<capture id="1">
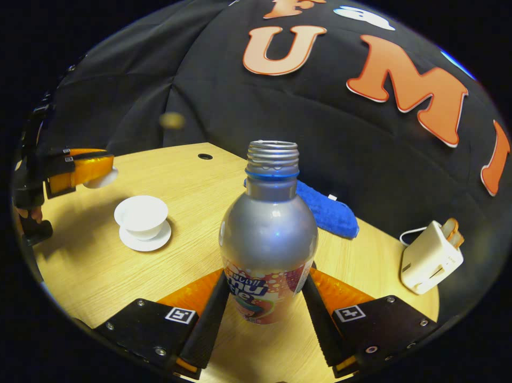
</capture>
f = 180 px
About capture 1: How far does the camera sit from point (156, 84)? That's 45.6 cm.
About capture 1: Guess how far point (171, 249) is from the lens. 20.5 cm.
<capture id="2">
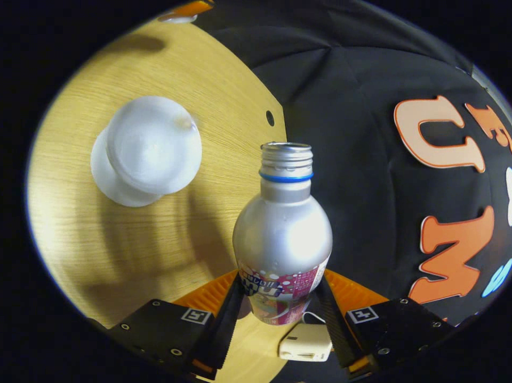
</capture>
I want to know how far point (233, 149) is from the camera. The camera is 28.7 cm from point (233, 149).
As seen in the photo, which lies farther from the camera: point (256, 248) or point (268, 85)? Point (268, 85) is farther.
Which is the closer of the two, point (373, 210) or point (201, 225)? It's point (201, 225).
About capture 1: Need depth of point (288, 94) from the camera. The camera is 36.1 cm from point (288, 94).
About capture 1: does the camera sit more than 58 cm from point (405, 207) no
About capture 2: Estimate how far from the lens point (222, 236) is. Estimated at 22.5 cm.
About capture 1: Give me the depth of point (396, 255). The camera is 30.0 cm from point (396, 255).
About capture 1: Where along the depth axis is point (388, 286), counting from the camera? Depth: 21.1 cm.
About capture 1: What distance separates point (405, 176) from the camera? Looks like 28.1 cm.
